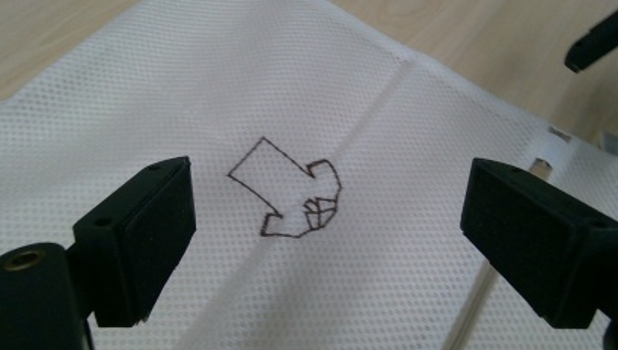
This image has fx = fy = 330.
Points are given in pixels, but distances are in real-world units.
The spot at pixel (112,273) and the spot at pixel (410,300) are 15.9 cm apart.
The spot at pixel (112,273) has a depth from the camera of 6.6 cm.
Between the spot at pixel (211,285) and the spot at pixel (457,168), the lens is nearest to the spot at pixel (211,285).
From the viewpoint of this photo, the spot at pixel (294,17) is 26.3 cm away.
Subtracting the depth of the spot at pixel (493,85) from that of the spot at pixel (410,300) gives -6.9 cm.
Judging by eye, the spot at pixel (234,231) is 19.0 cm from the camera.
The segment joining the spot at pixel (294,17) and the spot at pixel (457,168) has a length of 17.1 cm.
